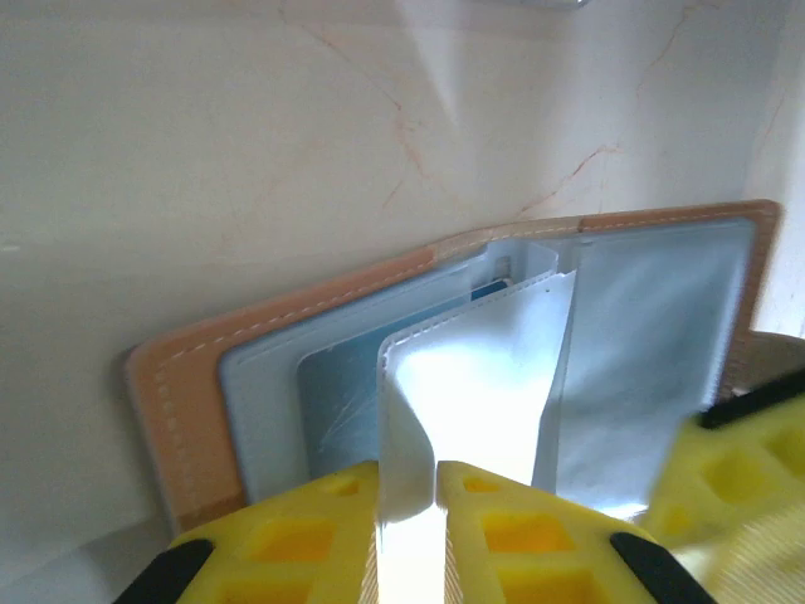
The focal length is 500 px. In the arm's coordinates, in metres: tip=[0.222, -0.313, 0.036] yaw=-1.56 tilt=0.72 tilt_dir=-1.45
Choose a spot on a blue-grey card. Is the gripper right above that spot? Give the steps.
Blue-grey card: pixel (337, 398)
Where the gripper would land: (411, 485)
Offset right in the picture ≈ -0.006 m
Offset up in the picture ≈ 0.015 m
Picture right, in the arm's axes = (cos(yaw), sin(yaw)) = (cos(-1.56), sin(-1.56)) = (0.011, -1.000)
Picture up, in the arm's axes = (-sin(yaw), cos(yaw)) = (1.000, 0.011)
Move = offset right × picture right + offset up × picture up = -0.006 × (0.011, -1.000) + 0.015 × (1.000, 0.011) = (0.015, 0.006) m
Target = tip + move = (0.222, -0.313) + (0.015, 0.006) = (0.237, -0.307) m
Length of the move = √(0.015² + 0.006²) = 0.016 m
Lined up (within 0.02 m)? 0.016 < 0.02, so yes
